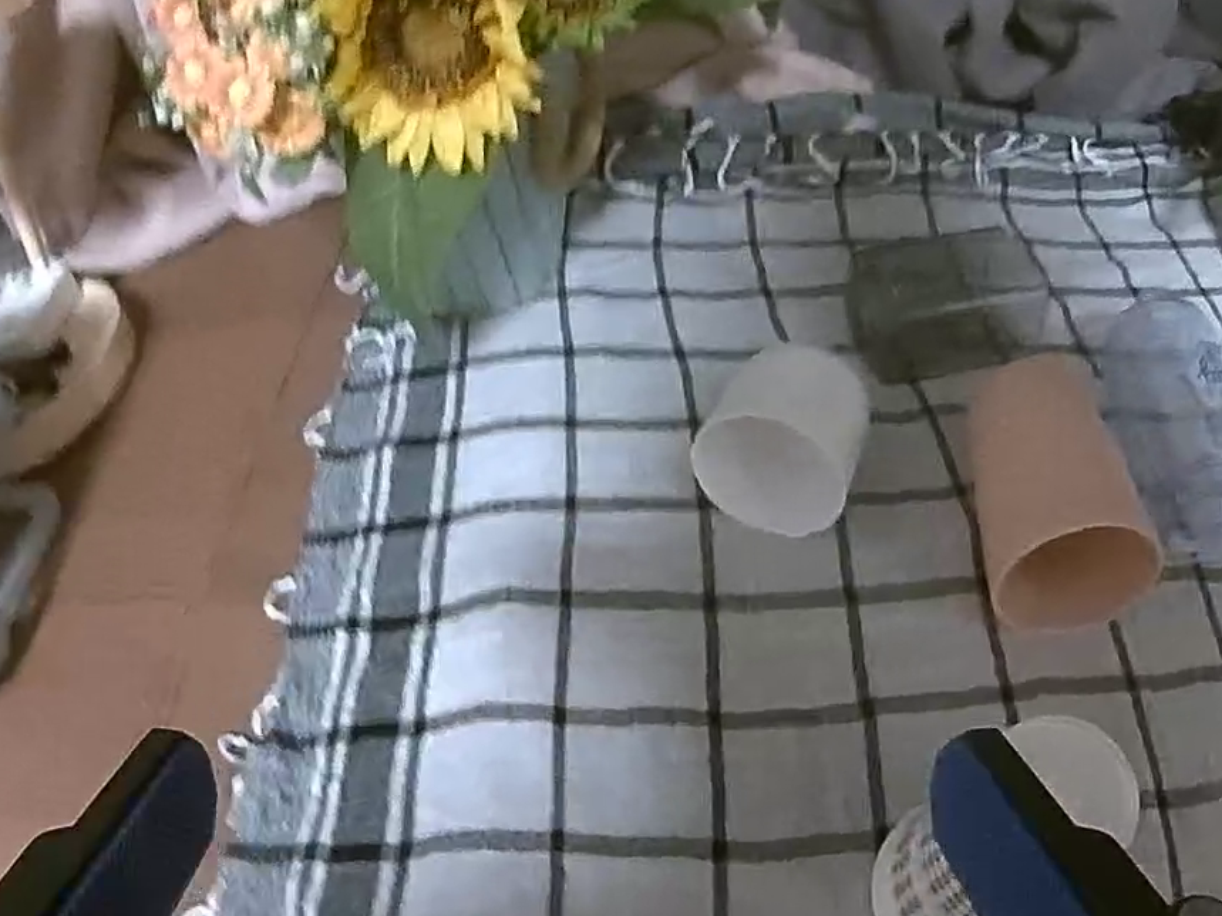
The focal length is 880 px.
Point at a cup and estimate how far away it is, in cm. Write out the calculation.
Position in the image: (776, 455)
Edge pixels: (753, 527), (807, 346)
Span in the image = sqrt((807 - 753)^2 + (527 - 346)^2) = 189 px
Real span ≈ 8.2 cm
Distance from the camera = focal length * real span / span in the image = 880 * 8.2 / 189 = 38.2 cm
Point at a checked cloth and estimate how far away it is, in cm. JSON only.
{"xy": [585, 751], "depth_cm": 32.6}
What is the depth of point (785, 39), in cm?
57.5
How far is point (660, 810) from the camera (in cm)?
30.7
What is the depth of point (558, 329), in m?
0.49
